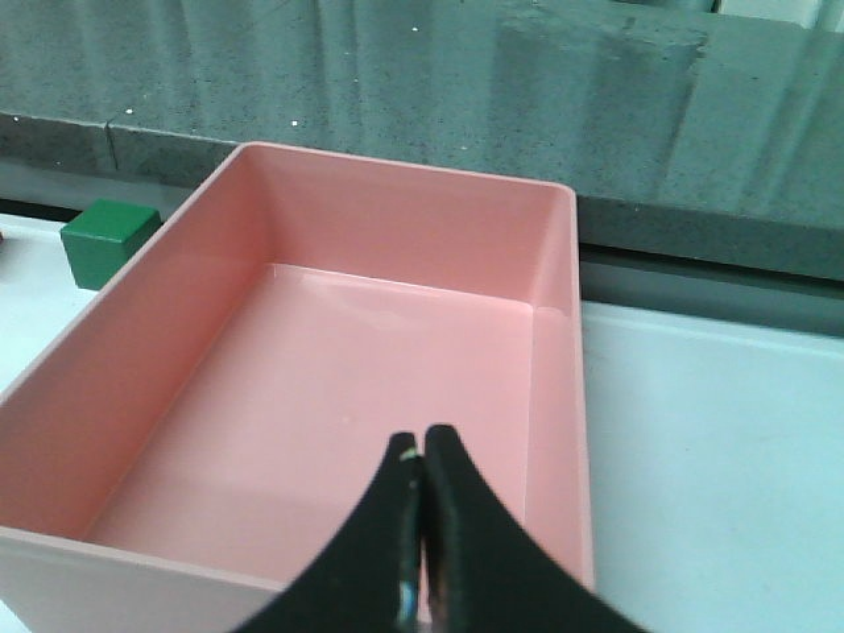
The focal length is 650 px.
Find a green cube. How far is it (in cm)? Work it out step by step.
Position in the image: (107, 234)
Edge pixels: (71, 269), (133, 204)
Size in pixels = sqrt((133 - 71)**2 + (269 - 204)**2) = 90 px
Real size ~ 6.4 cm
Depth = focal length * real size / size in pixels = 650 * 6.4 / 90 = 46.2 cm
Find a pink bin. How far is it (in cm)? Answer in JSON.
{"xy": [330, 302], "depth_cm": 48.5}
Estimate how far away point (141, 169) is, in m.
0.51
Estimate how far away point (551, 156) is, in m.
0.51
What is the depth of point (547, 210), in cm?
45.8
